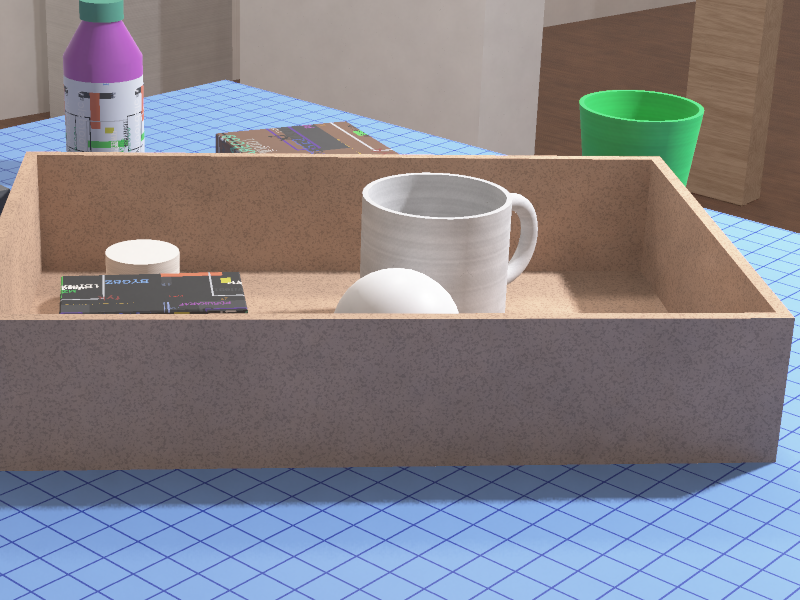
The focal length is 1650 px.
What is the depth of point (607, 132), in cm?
102.5
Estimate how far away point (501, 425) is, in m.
0.771
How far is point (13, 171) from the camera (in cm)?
117.7
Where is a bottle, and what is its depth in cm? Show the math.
Pixel: (103, 82)
Edges: (63, 77), (142, 75)
Size in the image = sqrt((142 - 63)^2 + (77 - 75)^2) = 79 px
Real size ≈ 5.3 cm
Depth = focal length * real size / size in the image = 1650 * 5.3 / 79 = 110.7 cm
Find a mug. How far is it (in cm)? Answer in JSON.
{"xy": [448, 241], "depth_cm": 86.1}
